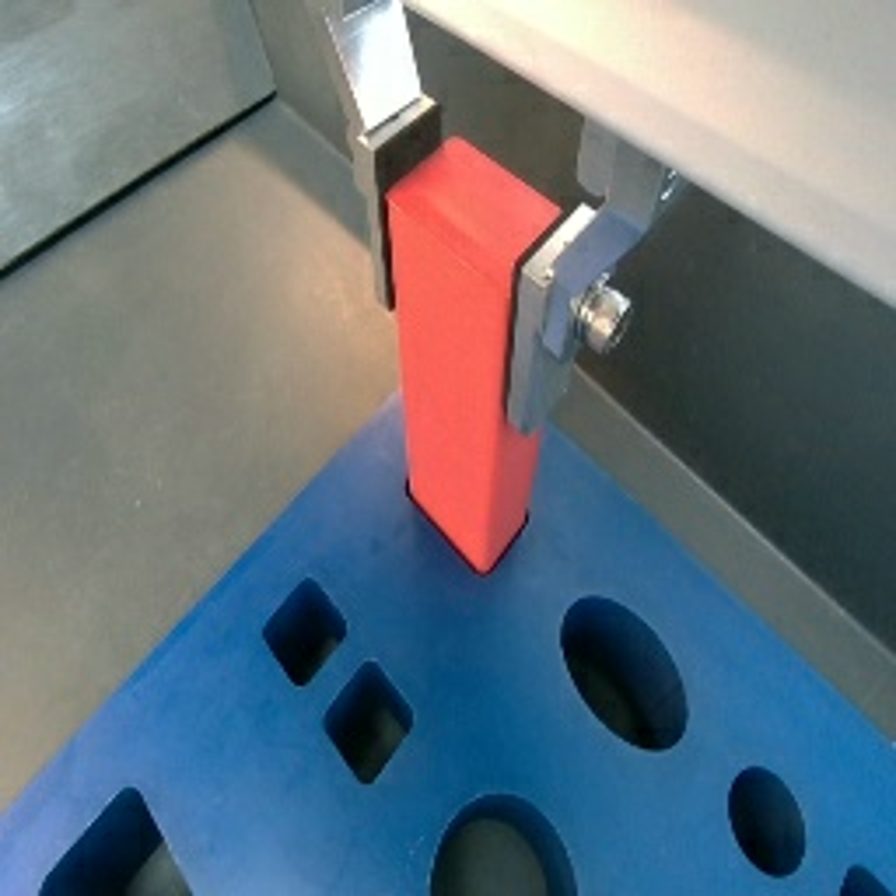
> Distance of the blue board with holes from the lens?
19.1 centimetres.
